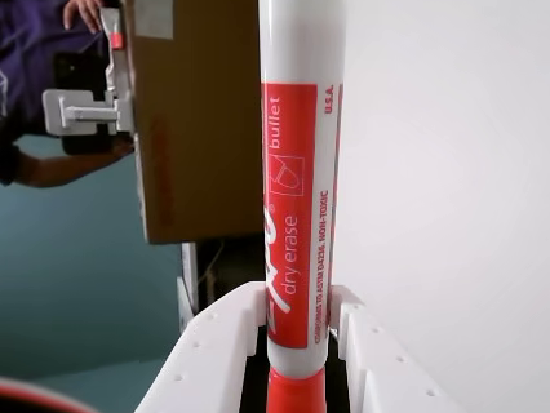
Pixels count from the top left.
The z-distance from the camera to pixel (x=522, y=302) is 275 mm.
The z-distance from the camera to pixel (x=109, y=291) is 3133 mm.
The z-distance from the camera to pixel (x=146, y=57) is 748 mm.
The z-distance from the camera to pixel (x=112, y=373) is 3356 mm.
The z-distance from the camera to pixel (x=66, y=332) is 3126 mm.
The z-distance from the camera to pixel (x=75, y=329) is 3139 mm.
